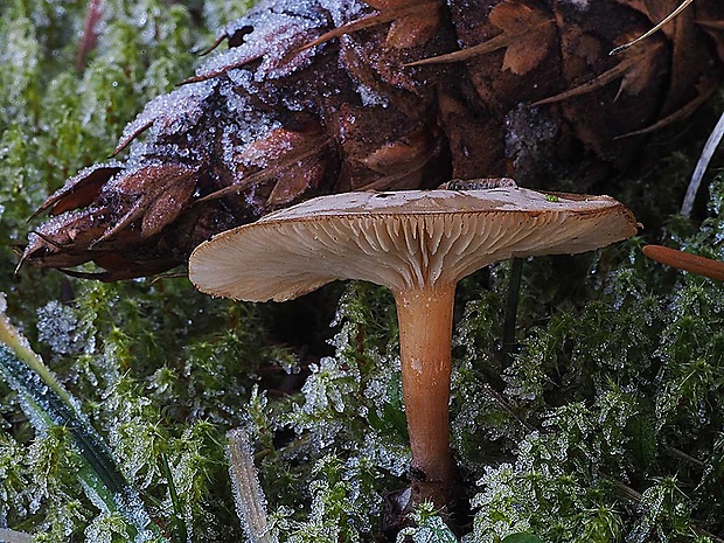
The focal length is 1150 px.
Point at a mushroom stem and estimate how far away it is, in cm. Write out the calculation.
Position in the image: (427, 384)
Edge pixels: (423, 289), (437, 503)
Apparent size = √((437 - 423)² + (503 - 289)²) = 214 px
Real size ≈ 2.3 cm
Distance from the camera = focal length × real size / apparent size = 1150 × 2.3 / 214 = 12.4 cm
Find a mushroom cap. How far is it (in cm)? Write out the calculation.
Position in the image: (399, 239)
Edge pixels: (189, 264), (631, 215)
Apparent size = √((631 - 189)² + (264 - 215)²) = 445 px
Real size ≈ 4.4 cm
Distance from the camera = focal length × real size / apparent size = 1150 × 4.4 / 445 = 11.4 cm
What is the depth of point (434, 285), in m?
0.121
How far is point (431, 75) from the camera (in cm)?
12.8
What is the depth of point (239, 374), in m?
0.141
